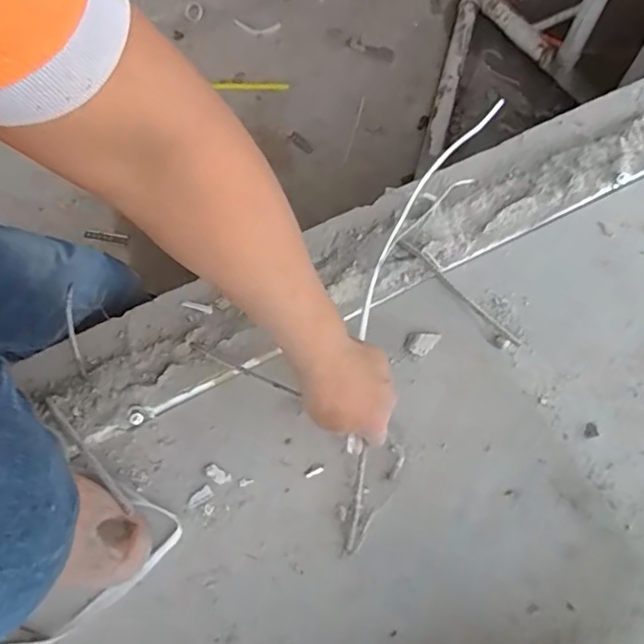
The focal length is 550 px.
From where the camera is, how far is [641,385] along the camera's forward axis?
58.7 cm

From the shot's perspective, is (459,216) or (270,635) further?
(459,216)

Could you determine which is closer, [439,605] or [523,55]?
[439,605]

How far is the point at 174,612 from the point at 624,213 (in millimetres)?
671

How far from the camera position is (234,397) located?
59.7 centimetres

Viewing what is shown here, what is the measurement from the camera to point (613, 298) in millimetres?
628

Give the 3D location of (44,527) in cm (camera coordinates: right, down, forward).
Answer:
(-11.1, 8.2, 22.0)

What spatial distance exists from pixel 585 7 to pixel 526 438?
3.990ft

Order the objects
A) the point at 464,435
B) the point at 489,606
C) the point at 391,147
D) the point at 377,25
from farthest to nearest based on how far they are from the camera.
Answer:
the point at 377,25 > the point at 391,147 > the point at 464,435 > the point at 489,606

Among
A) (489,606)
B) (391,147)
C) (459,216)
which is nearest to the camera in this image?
(489,606)

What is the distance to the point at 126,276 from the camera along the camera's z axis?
73.0cm

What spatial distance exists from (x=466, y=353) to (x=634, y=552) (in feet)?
0.798

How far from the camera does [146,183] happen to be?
0.286 metres

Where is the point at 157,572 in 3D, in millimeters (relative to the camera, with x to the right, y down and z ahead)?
(-161, 244, 537)

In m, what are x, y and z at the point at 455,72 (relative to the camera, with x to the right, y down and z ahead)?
(0.365, -0.684, 1.508)

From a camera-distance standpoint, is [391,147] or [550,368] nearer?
[550,368]

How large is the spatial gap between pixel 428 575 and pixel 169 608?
25.0 cm

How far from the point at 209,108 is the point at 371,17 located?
1599 mm

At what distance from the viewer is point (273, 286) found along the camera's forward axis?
0.364m

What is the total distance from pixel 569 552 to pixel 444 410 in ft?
0.577

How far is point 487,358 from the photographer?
60.5cm

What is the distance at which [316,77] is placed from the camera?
1.587m

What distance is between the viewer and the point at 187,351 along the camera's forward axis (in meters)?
0.619
